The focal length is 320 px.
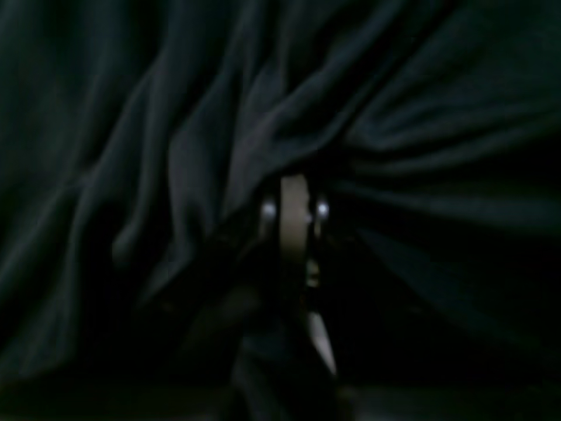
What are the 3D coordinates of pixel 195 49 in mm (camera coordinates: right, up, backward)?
(-32, 60, -120)

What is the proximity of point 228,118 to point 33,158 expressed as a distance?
0.377ft

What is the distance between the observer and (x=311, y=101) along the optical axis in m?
0.099

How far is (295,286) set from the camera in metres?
0.097

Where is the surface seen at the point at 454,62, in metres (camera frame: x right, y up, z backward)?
(0.050, 0.043, -0.091)

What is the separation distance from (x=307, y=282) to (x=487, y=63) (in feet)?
0.269

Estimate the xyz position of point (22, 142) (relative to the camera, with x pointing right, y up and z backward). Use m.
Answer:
(-0.131, 0.035, -0.163)

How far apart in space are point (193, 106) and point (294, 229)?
0.214 feet

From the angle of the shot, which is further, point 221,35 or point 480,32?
point 221,35

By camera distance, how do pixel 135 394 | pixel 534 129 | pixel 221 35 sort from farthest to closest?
pixel 221 35 → pixel 534 129 → pixel 135 394

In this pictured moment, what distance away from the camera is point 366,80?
97mm

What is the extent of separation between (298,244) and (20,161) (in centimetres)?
15.9

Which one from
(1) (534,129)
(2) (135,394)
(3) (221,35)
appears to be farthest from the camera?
(3) (221,35)

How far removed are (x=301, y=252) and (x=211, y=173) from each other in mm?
48

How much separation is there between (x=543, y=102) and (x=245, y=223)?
8.6 cm

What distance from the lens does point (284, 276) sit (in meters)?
0.096

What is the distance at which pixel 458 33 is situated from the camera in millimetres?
90

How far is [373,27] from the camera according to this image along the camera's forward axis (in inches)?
3.75

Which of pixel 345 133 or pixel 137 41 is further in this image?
pixel 137 41

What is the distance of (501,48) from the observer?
0.088 m

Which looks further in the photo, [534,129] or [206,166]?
[206,166]

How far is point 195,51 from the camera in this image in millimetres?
120

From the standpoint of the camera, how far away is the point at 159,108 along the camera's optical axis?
0.124 m
